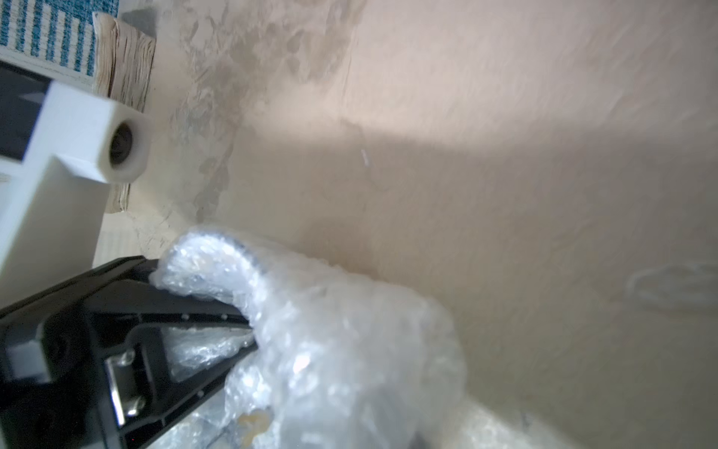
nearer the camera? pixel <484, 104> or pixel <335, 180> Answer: pixel <484, 104>
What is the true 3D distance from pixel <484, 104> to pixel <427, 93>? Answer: 0.025 meters
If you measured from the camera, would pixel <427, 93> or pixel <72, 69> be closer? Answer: pixel <427, 93>
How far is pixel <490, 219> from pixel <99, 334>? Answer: 0.153 meters
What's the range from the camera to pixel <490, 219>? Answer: 0.100 meters
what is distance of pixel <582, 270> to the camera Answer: 0.085 meters
